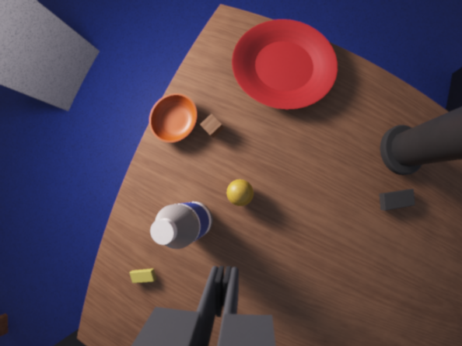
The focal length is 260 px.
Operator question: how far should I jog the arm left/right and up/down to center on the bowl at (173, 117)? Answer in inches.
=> 5.2 inches left, then 4.9 inches up
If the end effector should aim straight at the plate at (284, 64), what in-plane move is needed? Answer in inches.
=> 2.7 inches right, then 8.8 inches up
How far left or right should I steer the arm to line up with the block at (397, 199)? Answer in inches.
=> 10.3 inches right
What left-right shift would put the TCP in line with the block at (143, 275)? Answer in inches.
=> 7.4 inches left
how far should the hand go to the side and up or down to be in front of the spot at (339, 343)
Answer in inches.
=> 7.2 inches right, then 11.7 inches down
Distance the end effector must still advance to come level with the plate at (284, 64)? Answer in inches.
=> 13.8 inches
